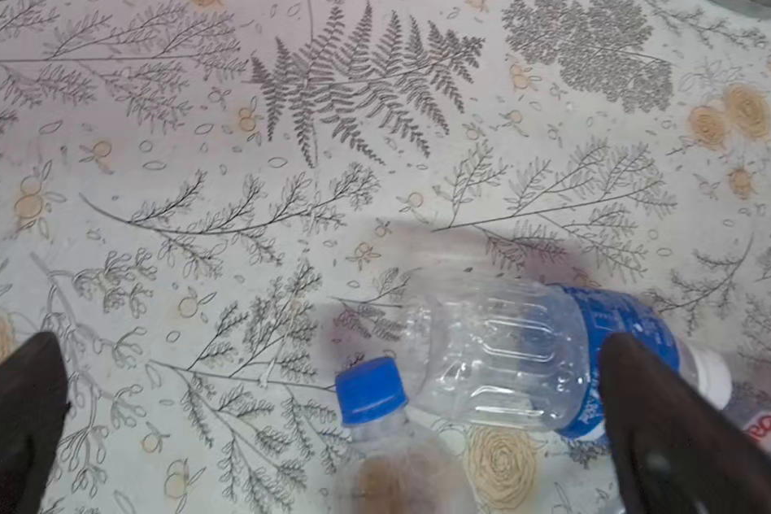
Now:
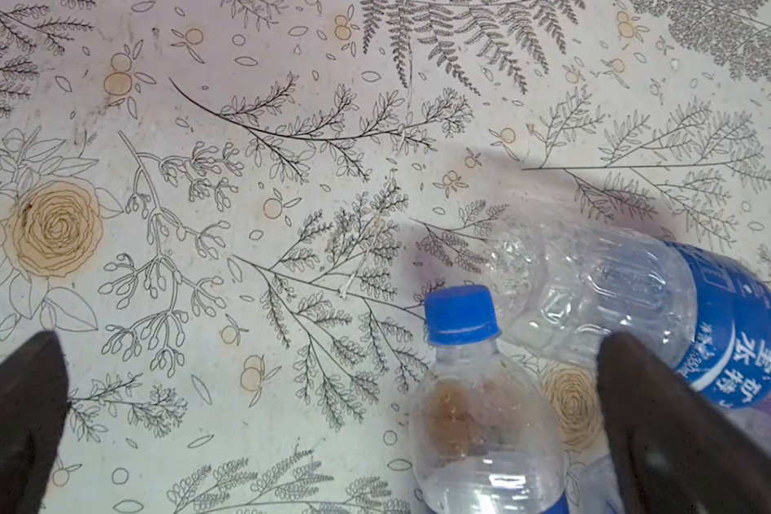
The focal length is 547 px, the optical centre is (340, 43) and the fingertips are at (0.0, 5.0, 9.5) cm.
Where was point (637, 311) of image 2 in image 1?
[528, 366]
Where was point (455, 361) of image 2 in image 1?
[375, 437]
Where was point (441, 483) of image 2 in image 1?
out of view
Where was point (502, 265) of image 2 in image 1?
[418, 330]
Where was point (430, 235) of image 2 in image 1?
[346, 310]
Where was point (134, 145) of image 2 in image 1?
[47, 265]
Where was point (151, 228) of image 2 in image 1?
[67, 345]
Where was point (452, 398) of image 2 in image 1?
[380, 474]
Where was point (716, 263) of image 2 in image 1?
[610, 305]
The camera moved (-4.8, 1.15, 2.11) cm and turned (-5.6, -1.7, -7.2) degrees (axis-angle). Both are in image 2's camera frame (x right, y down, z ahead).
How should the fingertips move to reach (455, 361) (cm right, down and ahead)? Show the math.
In image 1: (375, 437)
Lens distortion: small
With the camera's turn undone = (375, 437) rotated by (5.6, 1.7, 7.2) degrees = (345, 363)
Disparity in x = 345 - 455 = -110 px
Pixels from centre = 345 - 340 = 5 px
Depth = (focal length * move right - pixels from centre * move ahead) / disparity = (547 * (-4.8) - 5 * 2.11) / (-110) = (-2625.6 - 10.55) / (-110) = -2636.15 / (-110) = 24.0 cm
Right of the camera: about 5.1 cm
Down from the camera: about 13.0 cm
Offset = (right, down, depth) - fingertips = (5.1, 13.0, 24.0) - (0.0, 5.0, 9.5) = (5.1, 8.0, 14.5) cm
Between the fingers? no
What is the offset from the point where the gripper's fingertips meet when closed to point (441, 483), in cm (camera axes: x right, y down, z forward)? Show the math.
In image 1: out of view, so can't triangulate
Depth by eye: about 20.8 cm
Right of the camera: about 3.9 cm
Down from the camera: about 15.7 cm
Offset = (right, down, depth) - fingertips = (3.9, 15.7, 20.8) - (0.0, 5.0, 9.5) = (3.9, 10.7, 11.3) cm
Between the fingers? no
